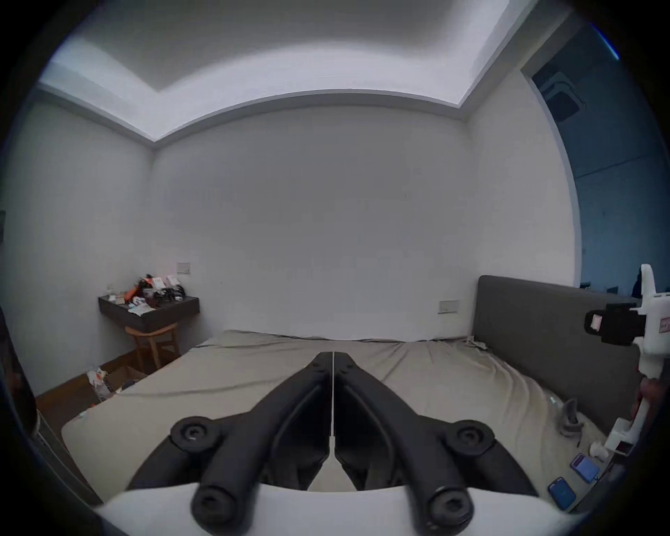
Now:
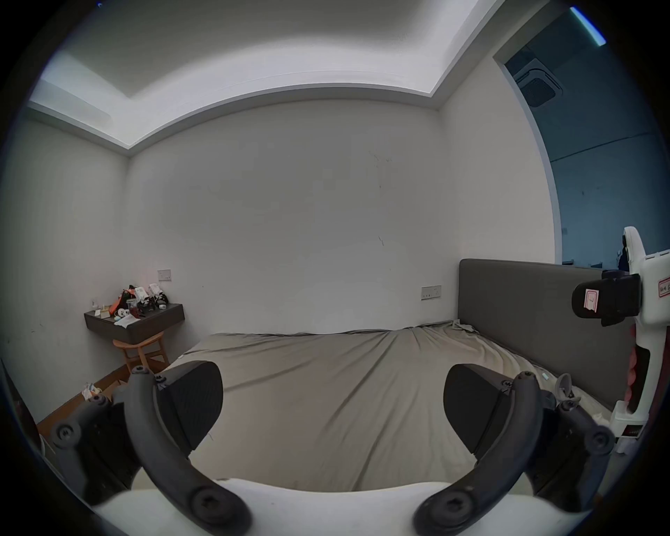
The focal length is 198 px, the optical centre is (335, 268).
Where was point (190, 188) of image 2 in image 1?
[215, 185]
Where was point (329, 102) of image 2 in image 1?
[357, 109]
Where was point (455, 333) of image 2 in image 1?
[468, 350]
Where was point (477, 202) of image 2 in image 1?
[499, 219]
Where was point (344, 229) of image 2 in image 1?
[366, 237]
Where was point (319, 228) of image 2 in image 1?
[341, 234]
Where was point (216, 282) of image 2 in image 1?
[235, 279]
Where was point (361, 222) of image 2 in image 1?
[383, 231]
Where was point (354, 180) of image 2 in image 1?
[379, 188]
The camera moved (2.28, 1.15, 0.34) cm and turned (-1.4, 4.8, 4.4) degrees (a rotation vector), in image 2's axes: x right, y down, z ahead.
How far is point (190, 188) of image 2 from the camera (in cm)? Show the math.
Same point in image 1: (215, 185)
Lens distortion: too large to triangulate
Estimated depth ~ 124.6 cm
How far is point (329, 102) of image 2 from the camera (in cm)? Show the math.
Same point in image 1: (357, 109)
Lens distortion: too large to triangulate
Estimated depth ~ 124.1 cm
